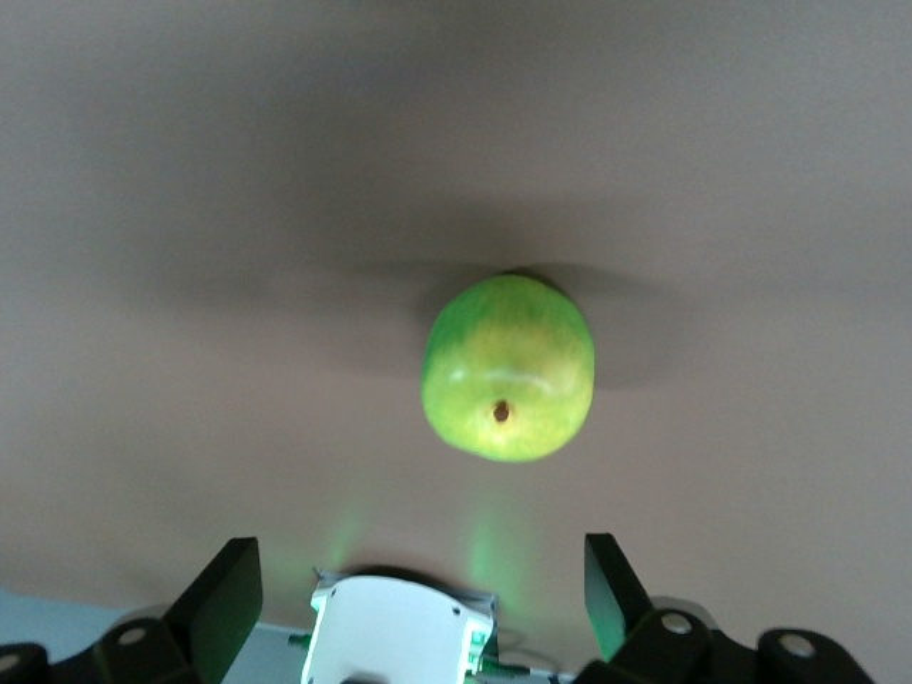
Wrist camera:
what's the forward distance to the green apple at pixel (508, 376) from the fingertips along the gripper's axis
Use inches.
2.6 in
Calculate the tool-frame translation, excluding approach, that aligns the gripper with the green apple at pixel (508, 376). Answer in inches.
Right 1.2 in and up 1.5 in
